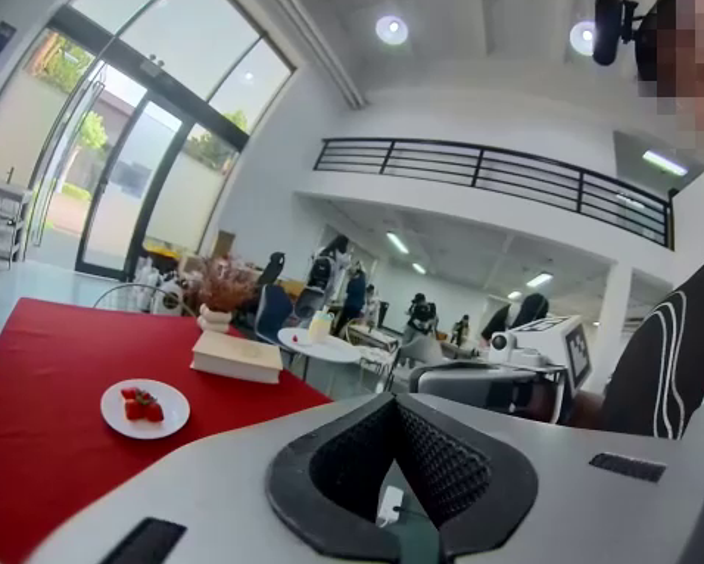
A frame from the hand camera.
Q: Depth of point [199, 171] from the viewer? Roughly is fine.
A: Somewhere near 3.0 meters.
Q: Distance from camera: which is greater, point [480, 155] or point [271, 193]?
A: Point [271, 193] is further away.
Q: please estimate depth for point [501, 240]
Roughly is fine.
A: It's roughly 3.2 meters from the lens.
Q: Next: point [385, 183] or point [441, 248], which is closer to the camera?
A: The nearer one is point [385, 183].
